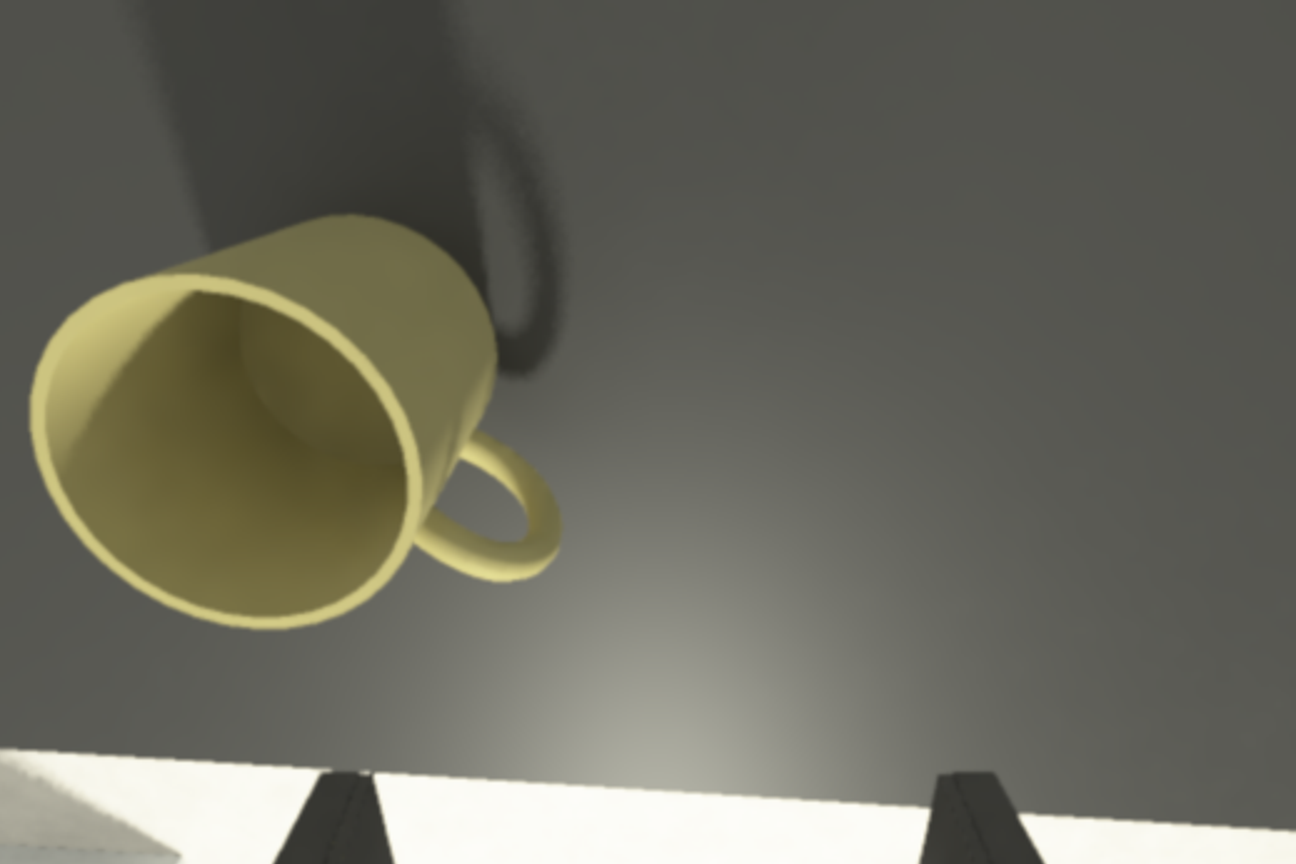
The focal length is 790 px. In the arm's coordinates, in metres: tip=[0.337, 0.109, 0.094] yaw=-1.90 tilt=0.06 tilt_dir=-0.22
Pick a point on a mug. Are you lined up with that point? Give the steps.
Mug: pixel (278, 425)
Where the gripper would land: (652, 460)
Error right in the picture ≈ -0.124 m
Error up in the picture ≈ 0.016 m
Picture right, in the arm's axes = (cos(yaw), sin(yaw)) = (cos(-1.90), sin(-1.90)) = (-0.323, -0.946)
Picture up, in the arm's axes = (-sin(yaw), cos(yaw)) = (0.946, -0.323)
Move = error right · picture right + error up · picture up = -0.124 · (-0.323, -0.946) + 0.016 · (0.946, -0.323) = (0.055, 0.112) m
Target = tip + move = (0.337, 0.109) + (0.055, 0.112) = (0.392, 0.221) m
Distance to move = √(0.055² + 0.112²) = 0.125 m
Lined up (within 0.02 m)? 0.125 ≥ 0.02, so no
